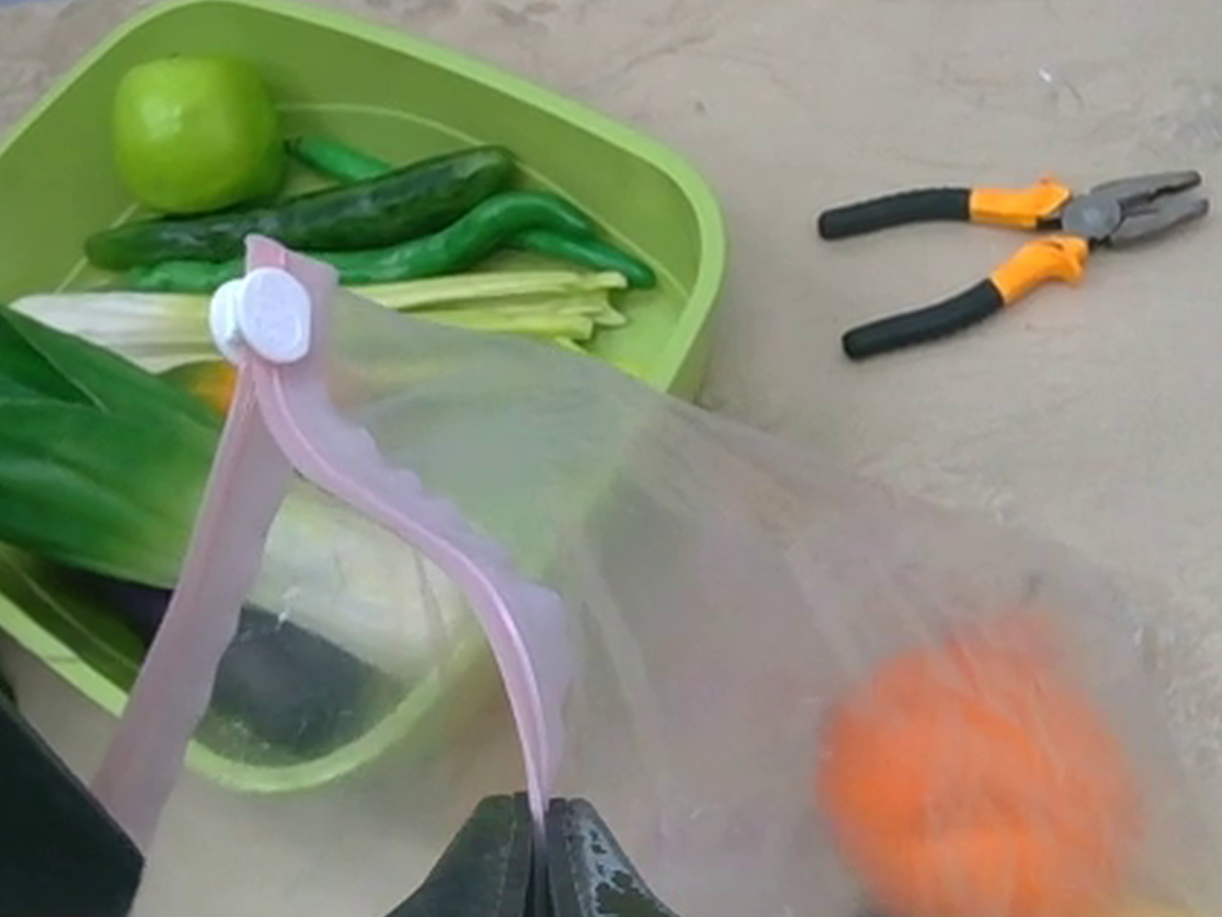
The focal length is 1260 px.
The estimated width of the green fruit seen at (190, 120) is 7.4 cm.
